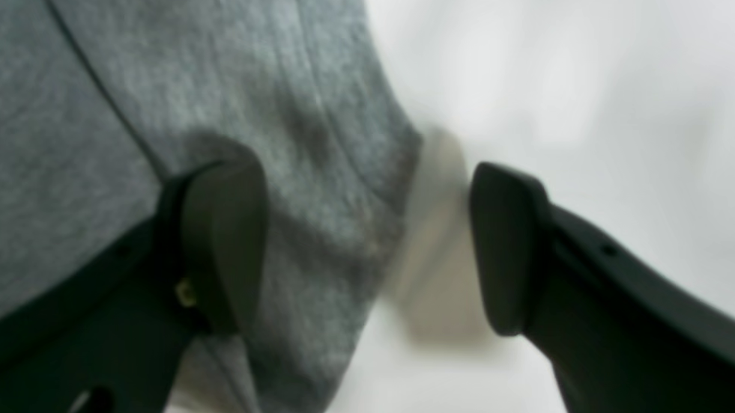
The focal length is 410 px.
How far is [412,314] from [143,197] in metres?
0.083

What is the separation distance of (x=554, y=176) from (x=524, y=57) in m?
0.034

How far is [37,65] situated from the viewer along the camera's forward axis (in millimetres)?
106

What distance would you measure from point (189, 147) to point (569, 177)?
10.6 centimetres

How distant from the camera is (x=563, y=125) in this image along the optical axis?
0.114 metres

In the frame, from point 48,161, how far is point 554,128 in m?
0.139

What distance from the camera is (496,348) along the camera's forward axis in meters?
0.121

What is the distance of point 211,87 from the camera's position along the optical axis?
109 mm

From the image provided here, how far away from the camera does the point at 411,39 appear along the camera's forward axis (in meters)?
0.115

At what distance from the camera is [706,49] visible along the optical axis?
11.1 centimetres

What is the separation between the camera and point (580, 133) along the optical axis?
114 millimetres

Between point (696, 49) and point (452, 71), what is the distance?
0.066 meters

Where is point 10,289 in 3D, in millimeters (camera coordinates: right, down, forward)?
(-102, 24, 116)

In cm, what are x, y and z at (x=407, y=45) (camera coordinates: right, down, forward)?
(1.1, -4.5, 11.5)

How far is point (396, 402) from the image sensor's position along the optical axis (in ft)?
0.402

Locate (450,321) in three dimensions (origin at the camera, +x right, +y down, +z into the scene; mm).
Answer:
(25, 34, 121)

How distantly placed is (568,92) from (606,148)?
0.062 ft

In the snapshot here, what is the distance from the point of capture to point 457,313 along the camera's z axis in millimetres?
121
